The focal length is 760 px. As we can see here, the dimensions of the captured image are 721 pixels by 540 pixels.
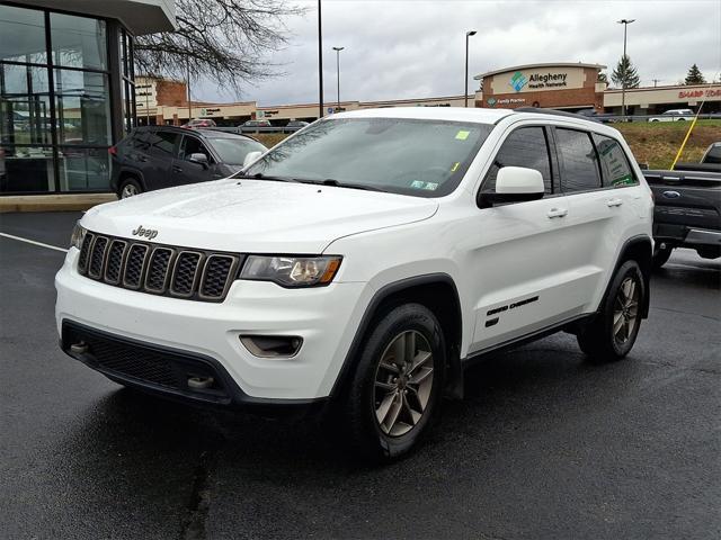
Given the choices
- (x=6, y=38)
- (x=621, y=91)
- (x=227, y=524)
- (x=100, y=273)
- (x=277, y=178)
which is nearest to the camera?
(x=227, y=524)

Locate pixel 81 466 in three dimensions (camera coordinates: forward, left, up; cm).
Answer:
(366, 135, -95)

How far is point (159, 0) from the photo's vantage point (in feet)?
53.9

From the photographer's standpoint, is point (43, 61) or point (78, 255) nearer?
point (78, 255)

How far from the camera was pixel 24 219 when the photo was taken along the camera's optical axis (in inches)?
534

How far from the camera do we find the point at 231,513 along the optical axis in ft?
10.6

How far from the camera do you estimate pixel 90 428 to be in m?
4.12

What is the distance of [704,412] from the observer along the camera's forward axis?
472 cm

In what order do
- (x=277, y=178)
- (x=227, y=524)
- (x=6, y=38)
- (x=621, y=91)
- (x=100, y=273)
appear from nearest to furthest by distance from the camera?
(x=227, y=524) < (x=100, y=273) < (x=277, y=178) < (x=6, y=38) < (x=621, y=91)

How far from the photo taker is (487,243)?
4164 mm

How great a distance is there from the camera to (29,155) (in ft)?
52.1

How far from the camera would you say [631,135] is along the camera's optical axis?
46.0 m

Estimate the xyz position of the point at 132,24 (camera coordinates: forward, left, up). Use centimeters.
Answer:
(1825, 550, 594)

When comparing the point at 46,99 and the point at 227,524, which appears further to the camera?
the point at 46,99

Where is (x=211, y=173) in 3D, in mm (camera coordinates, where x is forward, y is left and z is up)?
(12555, 2477, 1599)

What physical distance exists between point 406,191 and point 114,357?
1746mm

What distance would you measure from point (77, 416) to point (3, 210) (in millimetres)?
11741

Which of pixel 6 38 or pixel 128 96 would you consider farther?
pixel 128 96

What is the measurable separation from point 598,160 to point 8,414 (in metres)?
4.30

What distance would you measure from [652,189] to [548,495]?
6.80 m

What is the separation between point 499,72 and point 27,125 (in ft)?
199

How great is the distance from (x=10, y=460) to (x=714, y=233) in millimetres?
8037

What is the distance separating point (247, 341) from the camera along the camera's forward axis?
3234 mm
